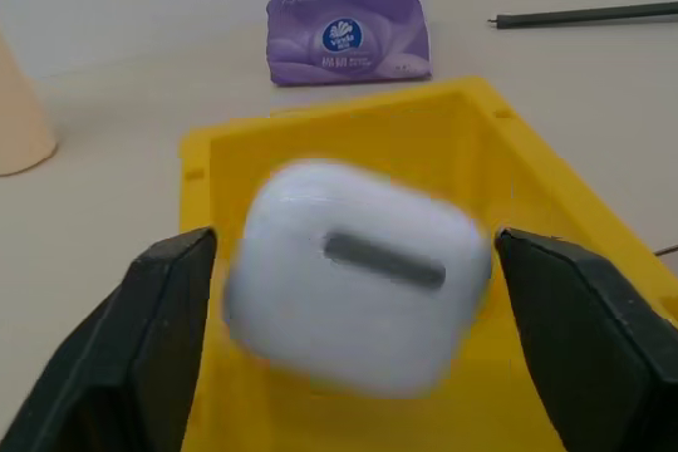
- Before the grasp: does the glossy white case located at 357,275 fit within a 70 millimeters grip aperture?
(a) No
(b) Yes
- (b) Yes
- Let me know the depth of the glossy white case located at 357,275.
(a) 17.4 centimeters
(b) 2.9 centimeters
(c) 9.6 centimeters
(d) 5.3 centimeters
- (c) 9.6 centimeters
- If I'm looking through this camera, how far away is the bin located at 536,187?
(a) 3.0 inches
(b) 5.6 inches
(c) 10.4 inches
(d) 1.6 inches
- (b) 5.6 inches
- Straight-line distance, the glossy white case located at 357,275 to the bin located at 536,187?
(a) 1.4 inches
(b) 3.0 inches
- (b) 3.0 inches
